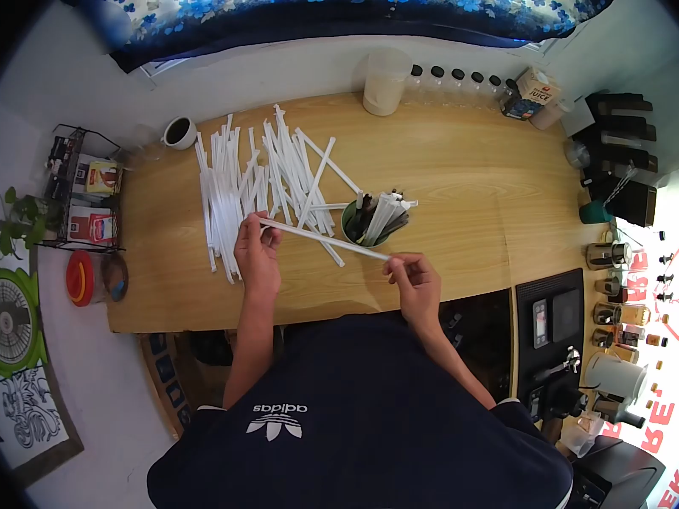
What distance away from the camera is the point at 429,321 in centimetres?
38.0

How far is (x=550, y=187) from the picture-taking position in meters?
0.555

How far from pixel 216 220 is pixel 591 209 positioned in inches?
42.19

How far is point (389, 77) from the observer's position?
1.482ft

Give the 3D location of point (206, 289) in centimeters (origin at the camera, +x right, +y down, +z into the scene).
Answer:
(-31.4, 7.8, 55.1)

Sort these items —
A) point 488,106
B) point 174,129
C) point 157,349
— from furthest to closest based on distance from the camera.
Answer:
point 157,349
point 488,106
point 174,129

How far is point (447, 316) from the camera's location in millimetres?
1286

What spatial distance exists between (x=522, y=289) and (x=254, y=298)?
23.71 inches

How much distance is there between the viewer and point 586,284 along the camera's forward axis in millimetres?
527

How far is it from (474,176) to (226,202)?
0.591 metres

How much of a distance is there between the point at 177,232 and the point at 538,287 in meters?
0.933

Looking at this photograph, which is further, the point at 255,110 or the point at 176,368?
the point at 176,368

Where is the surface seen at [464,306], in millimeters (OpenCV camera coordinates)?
(685, 282, 1299)

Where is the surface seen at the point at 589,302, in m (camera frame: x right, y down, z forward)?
(0.781, 0.142, 0.522)

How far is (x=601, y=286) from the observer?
0.522 m

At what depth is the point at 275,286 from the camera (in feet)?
1.351

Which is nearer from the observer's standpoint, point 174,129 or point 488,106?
point 174,129

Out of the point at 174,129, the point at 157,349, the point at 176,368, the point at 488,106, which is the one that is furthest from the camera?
the point at 176,368

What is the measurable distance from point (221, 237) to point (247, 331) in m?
0.258

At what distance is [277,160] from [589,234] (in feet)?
3.091

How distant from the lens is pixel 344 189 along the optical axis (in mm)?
556

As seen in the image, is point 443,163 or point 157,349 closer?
point 443,163

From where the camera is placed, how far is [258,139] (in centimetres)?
56.4
